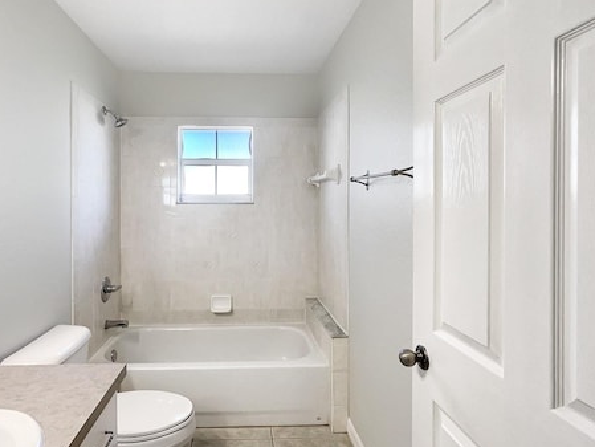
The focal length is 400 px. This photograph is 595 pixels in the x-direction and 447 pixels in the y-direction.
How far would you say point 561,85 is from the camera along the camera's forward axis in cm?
65

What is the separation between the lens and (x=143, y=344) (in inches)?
119

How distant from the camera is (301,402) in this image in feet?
8.27

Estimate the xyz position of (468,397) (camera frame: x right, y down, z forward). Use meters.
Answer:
(0.36, 0.37, 0.89)

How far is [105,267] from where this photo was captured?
109 inches

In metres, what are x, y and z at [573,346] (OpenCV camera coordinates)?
(0.40, 0.18, 0.63)

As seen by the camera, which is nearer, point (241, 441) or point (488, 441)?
point (488, 441)

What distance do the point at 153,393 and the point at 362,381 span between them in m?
1.13

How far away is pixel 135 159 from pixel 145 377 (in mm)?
1708

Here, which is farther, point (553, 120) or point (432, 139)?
point (432, 139)

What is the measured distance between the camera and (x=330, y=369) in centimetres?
251

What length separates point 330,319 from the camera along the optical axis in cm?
285

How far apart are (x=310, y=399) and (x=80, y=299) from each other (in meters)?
1.54

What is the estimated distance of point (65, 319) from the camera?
2.09 m

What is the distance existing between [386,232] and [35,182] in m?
1.62

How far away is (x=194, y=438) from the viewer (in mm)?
2355

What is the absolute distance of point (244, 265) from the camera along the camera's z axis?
330cm

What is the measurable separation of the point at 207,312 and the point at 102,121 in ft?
5.47

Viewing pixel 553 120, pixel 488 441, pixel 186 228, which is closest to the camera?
pixel 553 120

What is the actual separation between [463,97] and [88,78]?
7.78 feet

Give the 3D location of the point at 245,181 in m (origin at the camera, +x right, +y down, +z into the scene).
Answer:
(-0.45, -0.36, 3.39)

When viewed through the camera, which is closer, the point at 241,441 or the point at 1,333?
the point at 1,333

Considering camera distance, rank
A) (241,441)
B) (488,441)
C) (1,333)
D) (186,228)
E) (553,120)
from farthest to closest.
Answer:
(186,228), (241,441), (1,333), (488,441), (553,120)
